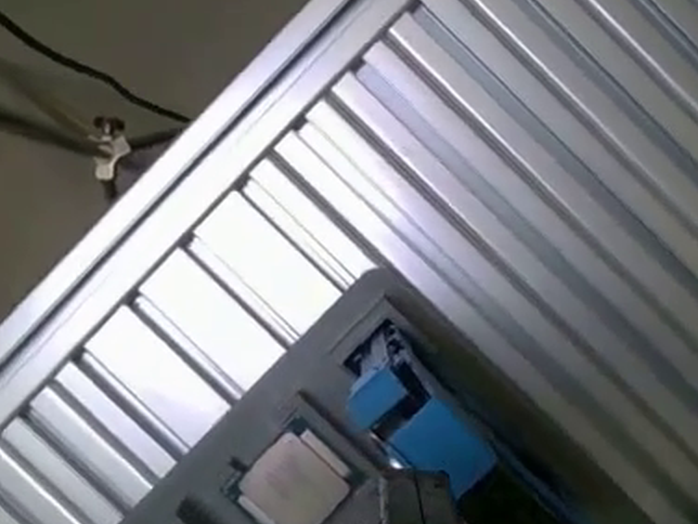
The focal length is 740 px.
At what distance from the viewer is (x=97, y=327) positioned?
0.364m

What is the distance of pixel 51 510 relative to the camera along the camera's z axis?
0.365 meters

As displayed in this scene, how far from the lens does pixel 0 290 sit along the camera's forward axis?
112.6 centimetres

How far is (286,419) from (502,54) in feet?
0.672

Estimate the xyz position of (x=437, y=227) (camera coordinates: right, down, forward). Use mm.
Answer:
(43, -17, 361)

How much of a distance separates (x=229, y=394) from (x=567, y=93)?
0.731 feet

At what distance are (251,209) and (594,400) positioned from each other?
0.639 ft

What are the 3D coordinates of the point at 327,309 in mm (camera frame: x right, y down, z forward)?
(-10, 23, 356)

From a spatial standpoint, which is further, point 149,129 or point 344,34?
point 149,129

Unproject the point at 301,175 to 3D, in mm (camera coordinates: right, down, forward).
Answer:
(-23, -42, 362)

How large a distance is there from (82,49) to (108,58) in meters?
0.043

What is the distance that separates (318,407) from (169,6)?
930 mm

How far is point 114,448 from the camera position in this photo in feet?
1.195

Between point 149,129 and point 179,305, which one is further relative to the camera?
point 149,129

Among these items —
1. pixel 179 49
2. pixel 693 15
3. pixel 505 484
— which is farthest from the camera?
pixel 179 49

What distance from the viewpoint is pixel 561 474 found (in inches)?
14.22

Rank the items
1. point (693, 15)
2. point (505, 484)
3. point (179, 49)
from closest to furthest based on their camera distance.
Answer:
point (505, 484) < point (693, 15) < point (179, 49)

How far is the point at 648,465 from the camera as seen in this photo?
1.183 ft

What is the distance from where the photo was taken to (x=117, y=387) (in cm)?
36.4

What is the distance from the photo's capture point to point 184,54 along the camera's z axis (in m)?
1.118

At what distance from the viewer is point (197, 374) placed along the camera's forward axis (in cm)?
36.3

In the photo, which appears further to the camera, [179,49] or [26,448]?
[179,49]

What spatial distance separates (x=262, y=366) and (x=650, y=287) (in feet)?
0.643
